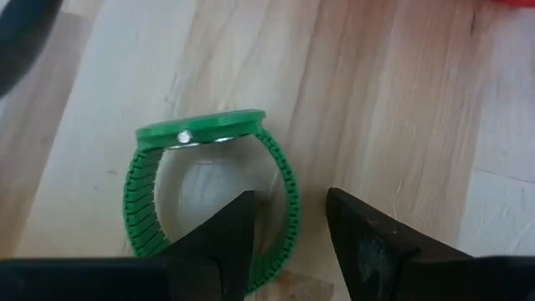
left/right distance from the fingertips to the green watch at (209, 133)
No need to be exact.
3 cm to the left, more or less.
